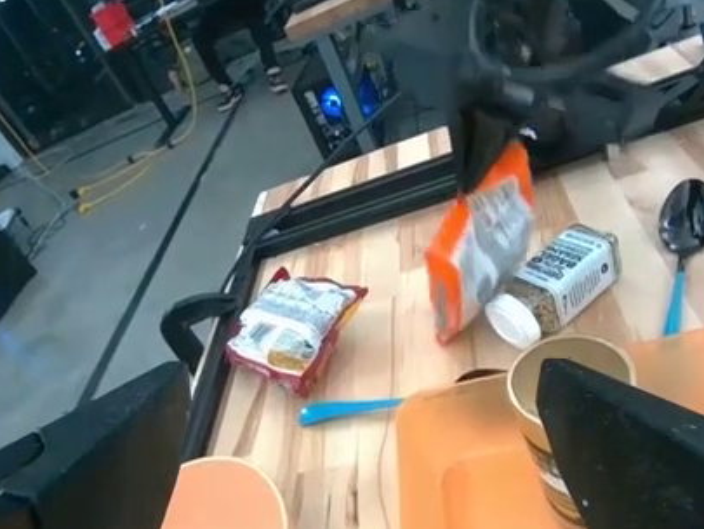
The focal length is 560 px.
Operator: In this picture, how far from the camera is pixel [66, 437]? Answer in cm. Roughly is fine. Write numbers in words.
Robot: seven centimetres
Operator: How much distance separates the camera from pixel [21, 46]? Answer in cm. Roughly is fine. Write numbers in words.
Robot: four hundred forty-eight centimetres
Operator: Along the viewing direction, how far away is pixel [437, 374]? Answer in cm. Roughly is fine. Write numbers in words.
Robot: forty-six centimetres
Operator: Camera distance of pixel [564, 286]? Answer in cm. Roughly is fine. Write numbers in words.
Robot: forty-three centimetres
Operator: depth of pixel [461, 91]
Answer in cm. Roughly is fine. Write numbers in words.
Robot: thirty-one centimetres
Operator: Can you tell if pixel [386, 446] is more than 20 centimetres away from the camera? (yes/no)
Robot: yes
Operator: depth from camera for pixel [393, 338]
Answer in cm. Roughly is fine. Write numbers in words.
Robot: fifty-one centimetres
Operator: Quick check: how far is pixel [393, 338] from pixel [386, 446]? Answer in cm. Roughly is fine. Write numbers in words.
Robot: eleven centimetres
